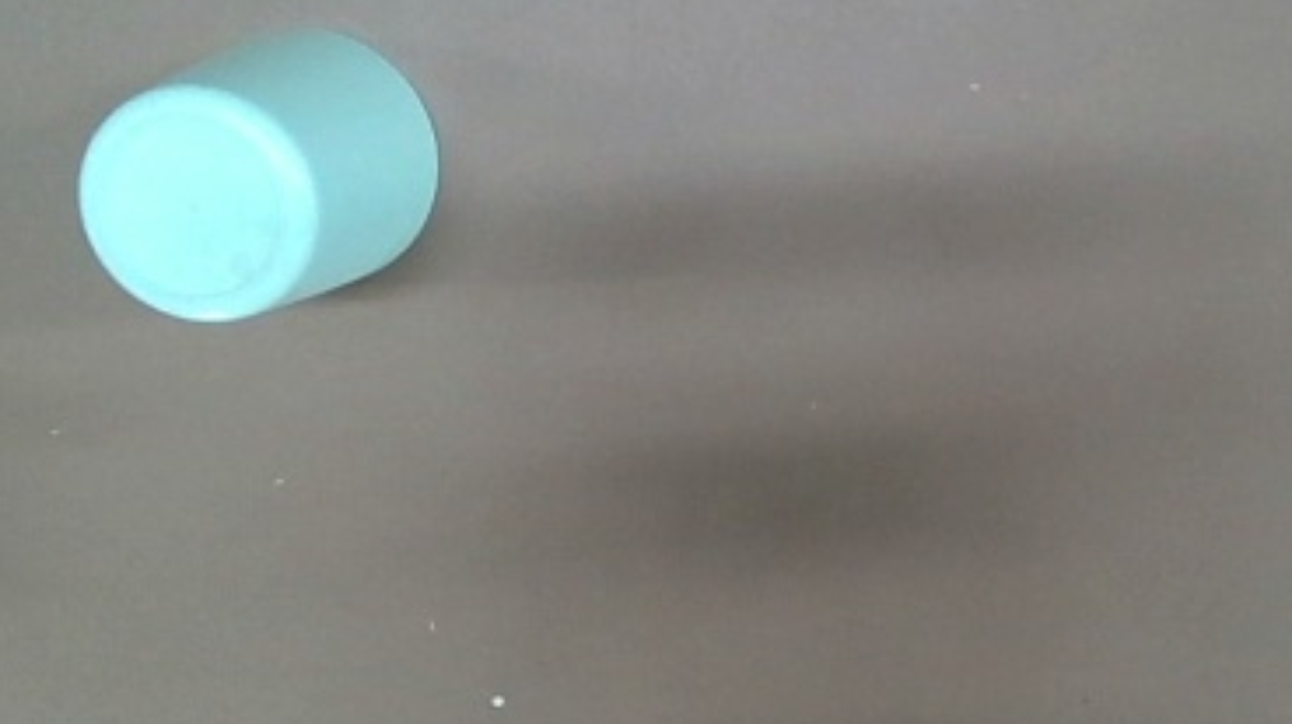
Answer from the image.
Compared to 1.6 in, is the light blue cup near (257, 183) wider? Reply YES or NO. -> YES
